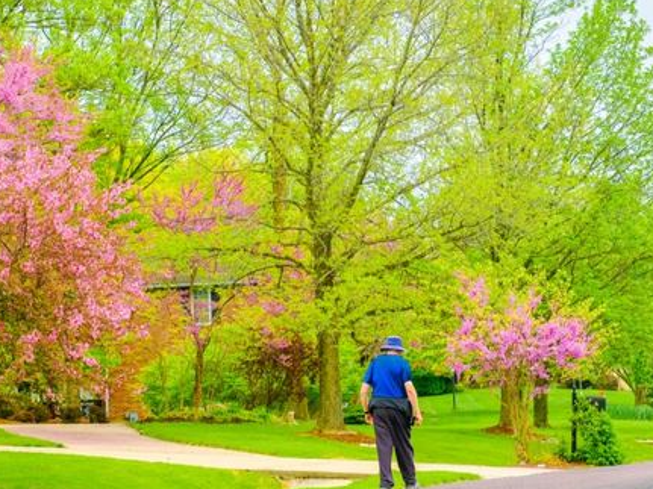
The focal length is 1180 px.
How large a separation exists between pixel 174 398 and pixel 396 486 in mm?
30190

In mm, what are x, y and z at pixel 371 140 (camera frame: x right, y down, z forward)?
(1115, -2563, 29065)

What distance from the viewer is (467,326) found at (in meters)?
25.3

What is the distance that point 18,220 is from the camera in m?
16.3

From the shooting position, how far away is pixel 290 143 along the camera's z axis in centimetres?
2944

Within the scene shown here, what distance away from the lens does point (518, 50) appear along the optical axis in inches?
1510

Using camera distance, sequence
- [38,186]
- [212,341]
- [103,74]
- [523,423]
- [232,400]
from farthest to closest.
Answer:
[232,400] → [212,341] → [103,74] → [523,423] → [38,186]

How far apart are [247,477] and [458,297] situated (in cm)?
1200

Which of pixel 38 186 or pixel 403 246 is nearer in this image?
pixel 38 186

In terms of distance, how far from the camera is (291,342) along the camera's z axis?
40880 millimetres

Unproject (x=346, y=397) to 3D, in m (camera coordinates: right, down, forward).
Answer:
(0.81, 6.26, 48.14)

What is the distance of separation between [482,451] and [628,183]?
11508mm

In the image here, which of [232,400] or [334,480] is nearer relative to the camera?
[334,480]

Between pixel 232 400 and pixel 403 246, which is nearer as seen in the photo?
pixel 403 246

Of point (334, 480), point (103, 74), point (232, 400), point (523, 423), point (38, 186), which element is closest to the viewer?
point (38, 186)

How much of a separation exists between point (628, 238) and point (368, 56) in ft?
39.0

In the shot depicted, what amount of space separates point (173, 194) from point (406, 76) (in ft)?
50.9

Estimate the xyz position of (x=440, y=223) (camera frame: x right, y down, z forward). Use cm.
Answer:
(286, -53, 2972)

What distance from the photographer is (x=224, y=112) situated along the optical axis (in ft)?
100

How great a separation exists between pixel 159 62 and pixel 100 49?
6.01 ft

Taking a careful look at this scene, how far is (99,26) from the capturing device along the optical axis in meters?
36.9

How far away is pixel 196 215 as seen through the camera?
120 ft

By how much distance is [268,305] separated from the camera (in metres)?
36.1
